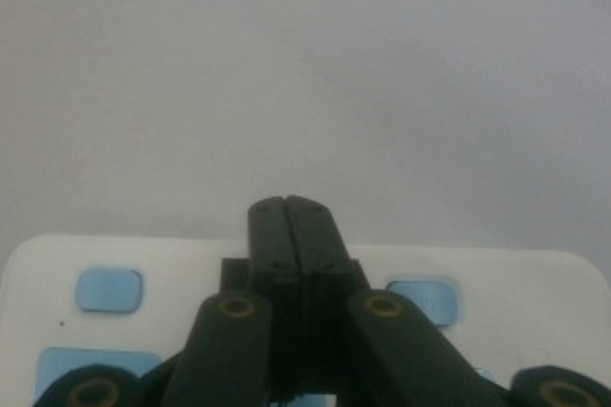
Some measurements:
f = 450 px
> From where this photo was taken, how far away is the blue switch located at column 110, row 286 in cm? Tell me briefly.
Roughly 12.3 cm.
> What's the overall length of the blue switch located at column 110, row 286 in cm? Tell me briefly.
1.8 cm, roughly.
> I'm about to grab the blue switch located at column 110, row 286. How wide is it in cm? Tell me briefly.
Close to 1.1 cm.
